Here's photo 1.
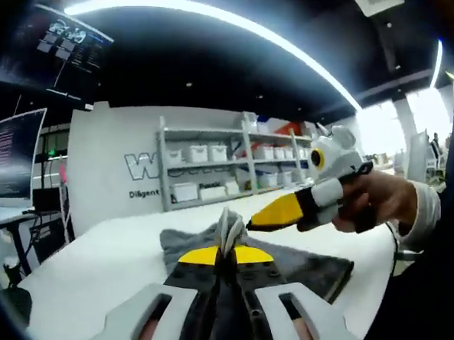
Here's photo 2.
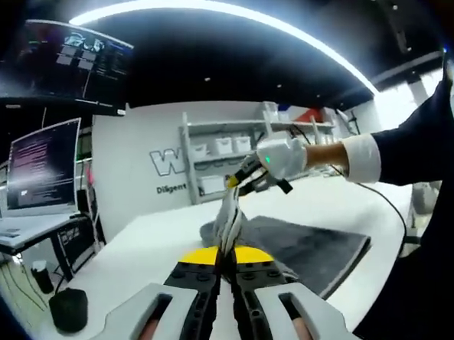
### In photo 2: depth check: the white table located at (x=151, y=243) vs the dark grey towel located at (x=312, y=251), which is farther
the white table

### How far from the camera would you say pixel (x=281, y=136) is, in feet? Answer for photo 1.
approximately 11.7 feet

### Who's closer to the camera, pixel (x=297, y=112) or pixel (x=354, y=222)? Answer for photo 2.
pixel (x=354, y=222)

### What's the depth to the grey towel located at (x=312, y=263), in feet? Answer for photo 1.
approximately 0.6 feet

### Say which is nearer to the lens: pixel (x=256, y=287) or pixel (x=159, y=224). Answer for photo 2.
pixel (x=256, y=287)

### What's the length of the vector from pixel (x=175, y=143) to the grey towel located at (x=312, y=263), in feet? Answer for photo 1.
approximately 9.7 feet

